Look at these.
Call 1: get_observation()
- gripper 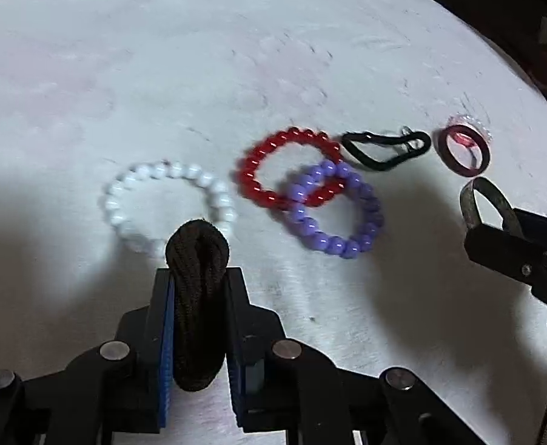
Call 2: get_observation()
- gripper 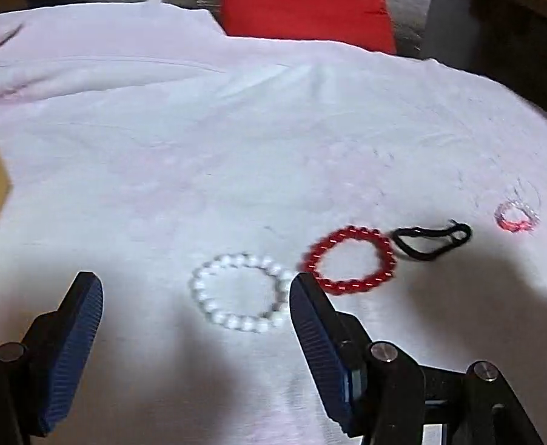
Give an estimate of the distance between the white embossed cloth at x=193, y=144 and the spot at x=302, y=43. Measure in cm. 35.9 centimetres
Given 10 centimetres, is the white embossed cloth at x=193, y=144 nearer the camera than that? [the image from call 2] No
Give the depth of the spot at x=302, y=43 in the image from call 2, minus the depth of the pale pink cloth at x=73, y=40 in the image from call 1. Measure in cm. 35.3 centimetres
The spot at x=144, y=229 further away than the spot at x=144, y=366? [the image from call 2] Yes
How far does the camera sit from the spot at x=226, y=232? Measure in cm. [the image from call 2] 26.7 centimetres
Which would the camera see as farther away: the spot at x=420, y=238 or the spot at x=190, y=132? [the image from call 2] The spot at x=190, y=132
